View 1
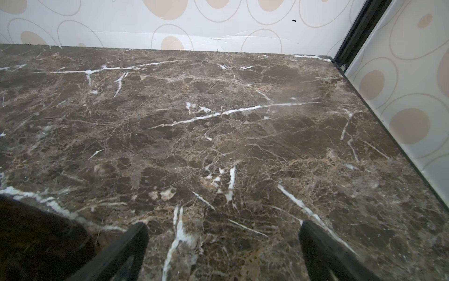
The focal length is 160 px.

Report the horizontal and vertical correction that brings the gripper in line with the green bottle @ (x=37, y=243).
In the wrist camera view, aligning the jaws with the green bottle @ (x=37, y=243) takes a move of 168 mm to the left and 52 mm down.
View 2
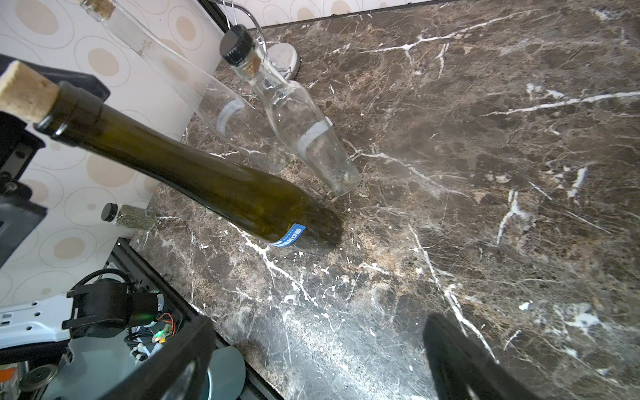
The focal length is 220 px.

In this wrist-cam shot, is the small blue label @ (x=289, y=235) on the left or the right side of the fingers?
To center on the small blue label @ (x=289, y=235), the arm must translate left.
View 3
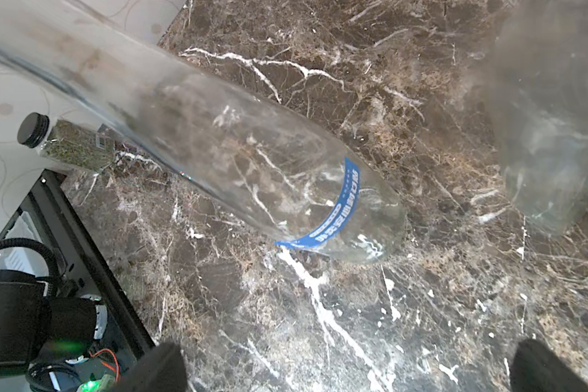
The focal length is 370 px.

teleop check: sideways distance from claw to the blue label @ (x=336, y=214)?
I need to move sideways to line up with the blue label @ (x=336, y=214), and the move is 8 mm to the left.
